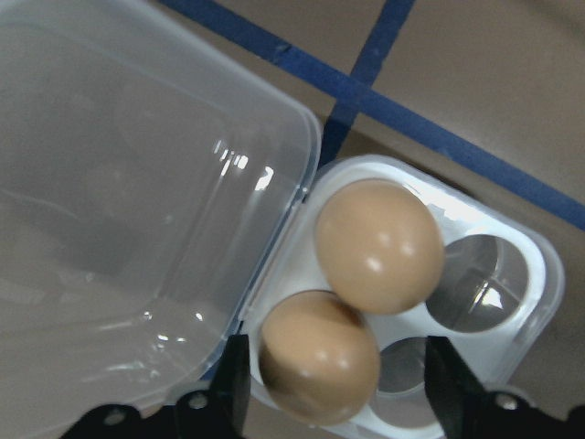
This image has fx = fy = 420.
Find the depth of the tray @ (512, 303). Report lengths in inches.
=> Roughly 6.6 inches from the viewpoint.
In this image, is the point at (373, 310) over 6.9 inches away from the camera?
=> Nope.
What is the distance between the camera and the point at (382, 382)? Report lengths in inches.
=> Its depth is about 7.3 inches.
How far does the tray @ (512, 303) sit from the point at (139, 244)? Report lengths in inches.
=> Somewhere around 6.0 inches.
Report the depth value at the point at (139, 244). Report lengths in inches.
=> Its depth is about 6.9 inches.
At what distance from the camera does the point at (47, 334) appear? Report lengths in inches.
=> I'd say 7.3 inches.
Checking: how far is the point at (390, 420) from the point at (47, 334)? Report lengths in inches.
=> Straight line: 6.0 inches.
